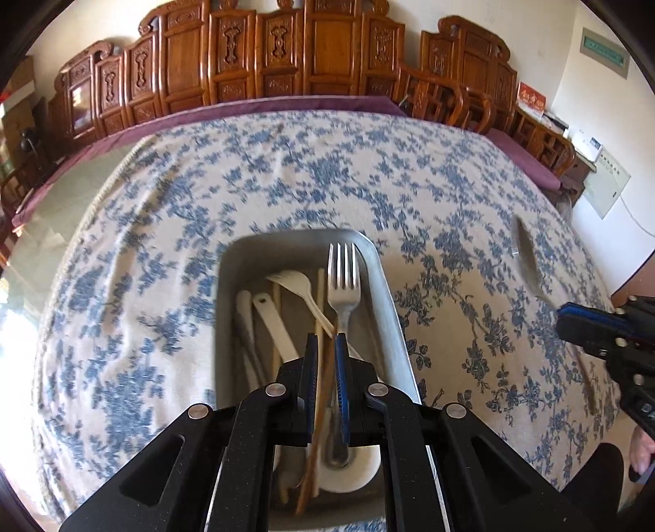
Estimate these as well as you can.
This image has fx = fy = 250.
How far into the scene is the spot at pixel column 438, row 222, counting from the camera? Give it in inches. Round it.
Its depth is about 12 in.
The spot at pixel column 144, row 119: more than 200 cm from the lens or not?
no
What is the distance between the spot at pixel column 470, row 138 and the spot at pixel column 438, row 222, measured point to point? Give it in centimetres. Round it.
Just about 47 cm.
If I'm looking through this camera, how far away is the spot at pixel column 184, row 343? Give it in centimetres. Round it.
Roughly 19 cm from the viewpoint.
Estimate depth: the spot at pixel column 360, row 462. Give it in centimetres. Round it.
14 cm.
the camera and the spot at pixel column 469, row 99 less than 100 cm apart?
yes
